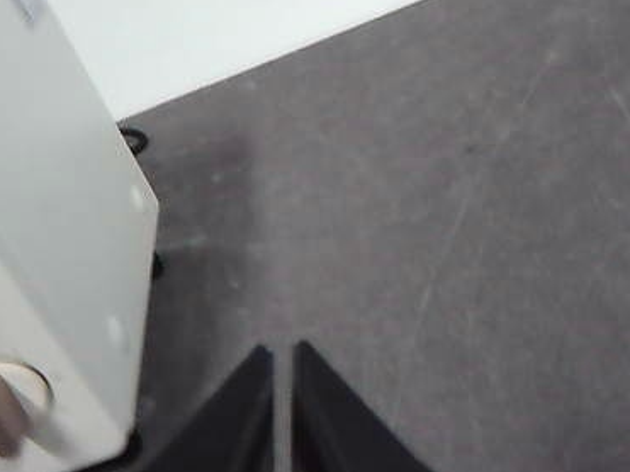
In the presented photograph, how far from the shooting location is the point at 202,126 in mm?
663

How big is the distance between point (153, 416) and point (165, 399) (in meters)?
0.011

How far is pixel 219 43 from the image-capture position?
2.363ft

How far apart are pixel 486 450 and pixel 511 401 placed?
0.083 ft

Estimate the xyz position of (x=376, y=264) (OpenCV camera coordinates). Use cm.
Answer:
(3.4, 1.5, 42.6)

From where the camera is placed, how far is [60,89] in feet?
1.276

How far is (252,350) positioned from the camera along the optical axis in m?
0.405

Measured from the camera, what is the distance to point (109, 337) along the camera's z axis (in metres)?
0.350

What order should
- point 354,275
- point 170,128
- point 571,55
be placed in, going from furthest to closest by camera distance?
point 170,128
point 571,55
point 354,275

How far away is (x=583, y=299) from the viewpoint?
0.356 meters

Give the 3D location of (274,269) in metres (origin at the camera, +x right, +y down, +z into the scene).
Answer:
(-0.024, 0.020, 0.457)

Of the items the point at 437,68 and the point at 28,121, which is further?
the point at 437,68

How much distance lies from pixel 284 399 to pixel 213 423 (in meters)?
0.280

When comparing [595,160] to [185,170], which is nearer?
[595,160]

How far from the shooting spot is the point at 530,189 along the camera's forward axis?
0.433 metres

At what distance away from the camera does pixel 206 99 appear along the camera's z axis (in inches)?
28.11

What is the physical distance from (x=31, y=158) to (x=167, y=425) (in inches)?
5.77

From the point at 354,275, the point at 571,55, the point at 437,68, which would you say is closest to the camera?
the point at 354,275

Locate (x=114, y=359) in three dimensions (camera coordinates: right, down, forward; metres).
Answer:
(-0.091, 0.056, 0.348)

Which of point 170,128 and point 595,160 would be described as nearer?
point 595,160

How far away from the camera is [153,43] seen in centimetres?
71.2

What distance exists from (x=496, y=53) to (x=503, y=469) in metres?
0.366

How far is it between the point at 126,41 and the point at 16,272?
471 mm
